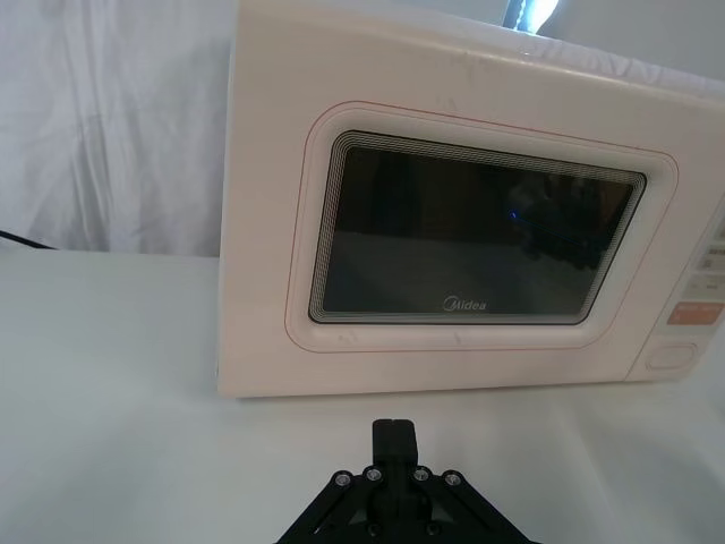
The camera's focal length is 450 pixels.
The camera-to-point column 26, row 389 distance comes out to 29.7 cm.
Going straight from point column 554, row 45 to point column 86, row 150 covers 48.7 cm.
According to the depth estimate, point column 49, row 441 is 26.4 cm from the camera.
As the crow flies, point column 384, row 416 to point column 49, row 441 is 21.1 cm.
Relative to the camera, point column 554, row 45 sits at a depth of 26.0 cm.
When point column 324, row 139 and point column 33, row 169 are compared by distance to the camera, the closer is point column 324, row 139.
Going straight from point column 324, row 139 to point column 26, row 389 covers 26.0 cm.
